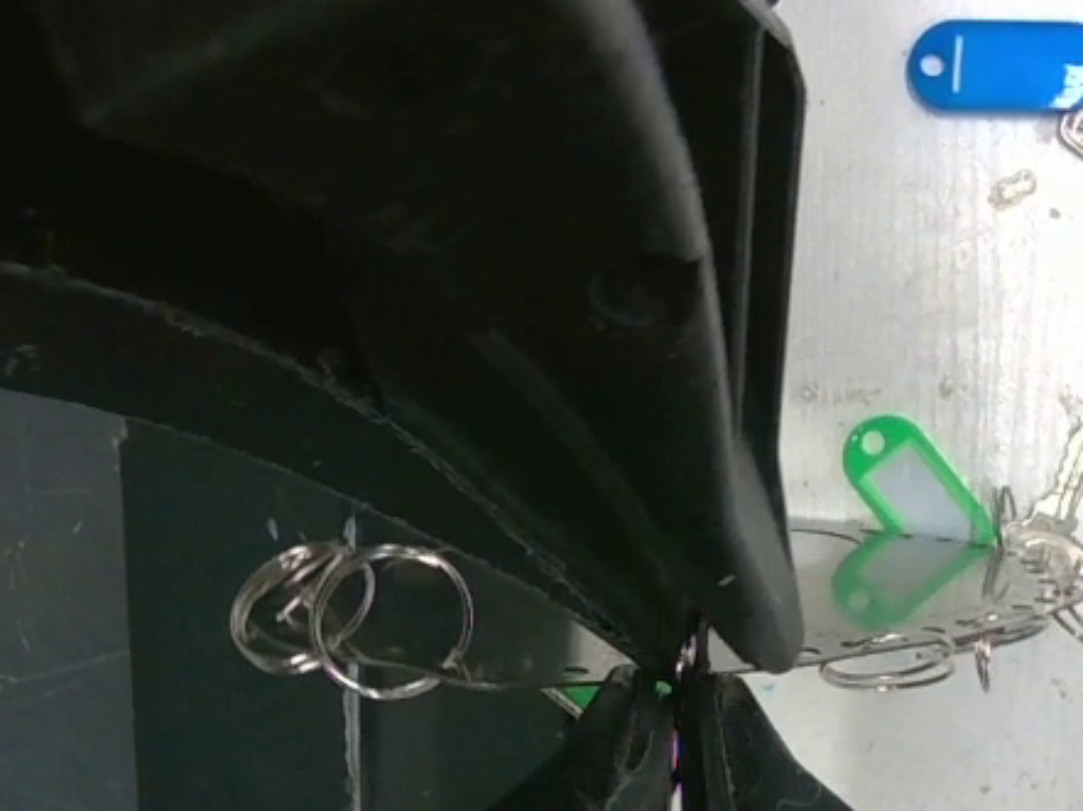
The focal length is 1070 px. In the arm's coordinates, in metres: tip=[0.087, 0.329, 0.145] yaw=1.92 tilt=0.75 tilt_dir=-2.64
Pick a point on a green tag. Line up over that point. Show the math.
Green tag: pixel (907, 486)
Where the gripper would land: (754, 561)
Error right in the picture ≈ 0.039 m
Error up in the picture ≈ 0.021 m
Picture right, in the arm's axes = (cos(yaw), sin(yaw)) = (cos(1.92), sin(1.92)) = (-0.342, 0.940)
Picture up, in the arm's axes = (-sin(yaw), cos(yaw)) = (-0.940, -0.342)
Move = error right · picture right + error up · picture up = 0.039 · (-0.342, 0.940) + 0.021 · (-0.940, -0.342) = (-0.033, 0.029) m
New position = tip + move = (0.087, 0.329) + (-0.033, 0.029) = (0.054, 0.358) m
Distance to move = √((-0.033)² + 0.029²) = 0.044 m
Lined up before moving (within 0.02 m)? 0.044 ≥ 0.02, so no
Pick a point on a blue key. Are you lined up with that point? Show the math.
Blue key: pixel (981, 64)
Where the gripper would land: (754, 561)
Error right in the picture ≈ 0.055 m
Error up in the picture ≈ 0.125 m
Picture right, in the arm's axes = (cos(yaw), sin(yaw)) = (cos(1.92), sin(1.92)) = (-0.342, 0.940)
Picture up, in the arm's axes = (-sin(yaw), cos(yaw)) = (-0.940, -0.342)
Move = error right · picture right + error up · picture up = 0.055 · (-0.342, 0.940) + 0.125 · (-0.940, -0.342) = (-0.136, 0.009) m
New position = tip + move = (0.087, 0.329) + (-0.136, 0.009) = (-0.049, 0.338) m
Distance to move = √((-0.136)² + 0.009²) = 0.136 m
Lined up (within 0.02 m)? 0.136 ≥ 0.02, so no
